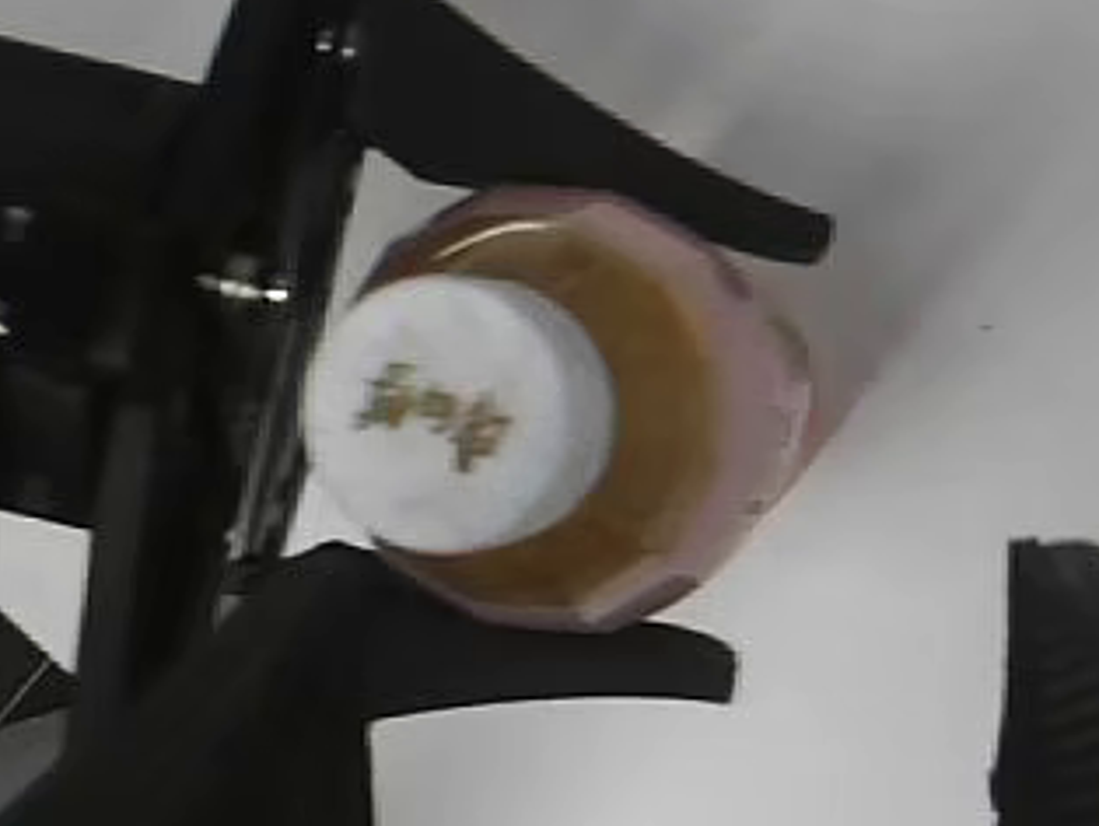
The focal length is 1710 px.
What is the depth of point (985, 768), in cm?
38.3
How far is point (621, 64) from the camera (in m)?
0.401
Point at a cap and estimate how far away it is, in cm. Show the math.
Pixel: (460, 407)
Opposite edges: (306, 416), (614, 416)
Size in pixels = 614 − 306 = 308 px
Physical size ≈ 3.2 cm
Depth = focal length × physical size ÷ size in pixels = 1710 × 3.2 ÷ 308 = 17.8 cm
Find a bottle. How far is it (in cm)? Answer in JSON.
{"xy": [561, 407], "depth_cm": 17.5}
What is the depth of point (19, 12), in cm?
42.5
